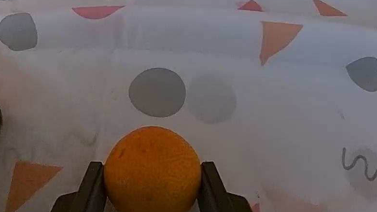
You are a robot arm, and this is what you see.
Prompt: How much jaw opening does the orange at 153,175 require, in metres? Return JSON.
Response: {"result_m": 0.037}

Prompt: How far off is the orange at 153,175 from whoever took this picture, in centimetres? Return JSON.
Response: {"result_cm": 9.8}

